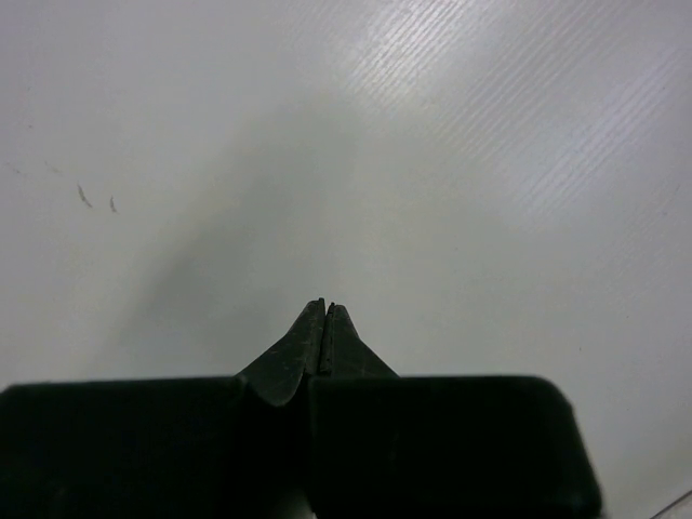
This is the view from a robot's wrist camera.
In this image, the depth of the surface at 28,123 is roughly 22.9 centimetres.
The camera sees the surface at 162,226 at a depth of 25.0 centimetres.
Going straight from the surface at 186,253 to the surface at 121,228 covers 4.0 centimetres.
In this image, the depth of the surface at 471,63 is roughly 22.6 centimetres.
The distance from the camera to the surface at 158,97 is 22.7 centimetres.
